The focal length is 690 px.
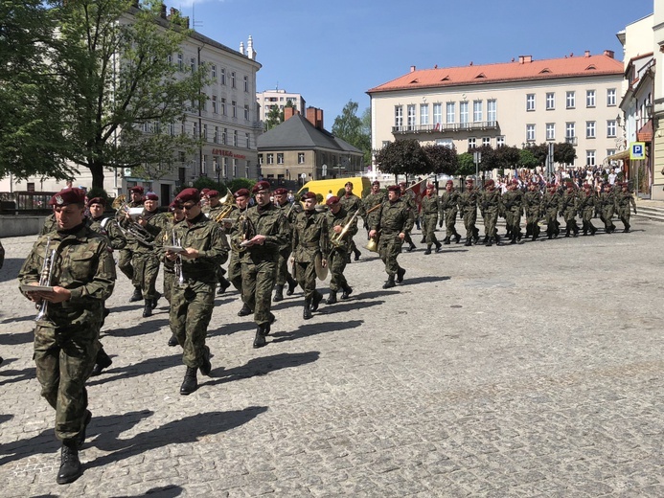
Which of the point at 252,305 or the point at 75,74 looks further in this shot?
the point at 75,74

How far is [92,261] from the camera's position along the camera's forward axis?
4.94 m

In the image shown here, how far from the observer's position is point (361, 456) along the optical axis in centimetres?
475

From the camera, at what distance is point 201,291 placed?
6.66m

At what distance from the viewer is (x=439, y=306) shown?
35.0ft

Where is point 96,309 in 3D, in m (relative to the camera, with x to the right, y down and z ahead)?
(-1.71, 0.44, 5.02)

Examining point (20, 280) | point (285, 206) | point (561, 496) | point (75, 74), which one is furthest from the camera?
point (75, 74)

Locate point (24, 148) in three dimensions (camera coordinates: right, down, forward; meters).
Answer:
(-12.32, -4.01, 27.62)

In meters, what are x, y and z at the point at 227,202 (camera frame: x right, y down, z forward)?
(-2.13, -0.95, 14.07)

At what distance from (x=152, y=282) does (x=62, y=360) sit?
18.5 ft

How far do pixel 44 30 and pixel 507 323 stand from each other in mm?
28519

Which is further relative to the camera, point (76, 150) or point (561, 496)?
point (76, 150)

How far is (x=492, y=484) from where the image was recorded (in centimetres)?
427

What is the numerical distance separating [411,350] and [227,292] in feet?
19.1

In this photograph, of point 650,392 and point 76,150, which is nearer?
point 650,392

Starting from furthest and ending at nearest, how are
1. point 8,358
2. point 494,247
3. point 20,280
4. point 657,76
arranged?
point 657,76 → point 494,247 → point 8,358 → point 20,280

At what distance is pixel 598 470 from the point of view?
4.41 metres

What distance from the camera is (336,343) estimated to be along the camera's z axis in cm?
833

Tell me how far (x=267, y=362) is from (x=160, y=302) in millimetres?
4893

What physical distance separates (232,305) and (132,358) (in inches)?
139

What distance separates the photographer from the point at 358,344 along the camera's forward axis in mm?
8242

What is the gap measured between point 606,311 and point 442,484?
6.46m

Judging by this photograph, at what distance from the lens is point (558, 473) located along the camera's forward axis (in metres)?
4.39
